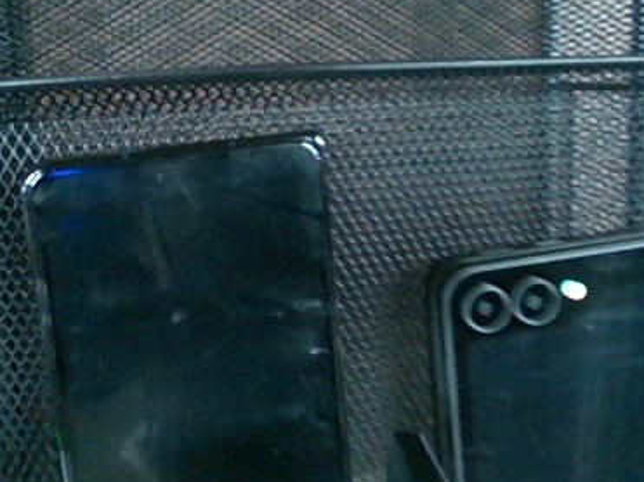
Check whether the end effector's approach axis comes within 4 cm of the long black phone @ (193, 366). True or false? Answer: true
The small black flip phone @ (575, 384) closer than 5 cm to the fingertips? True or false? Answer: false
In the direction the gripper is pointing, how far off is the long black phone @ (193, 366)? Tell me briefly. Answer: To be level with the long black phone @ (193, 366), the gripper must still advance 1.1 cm.
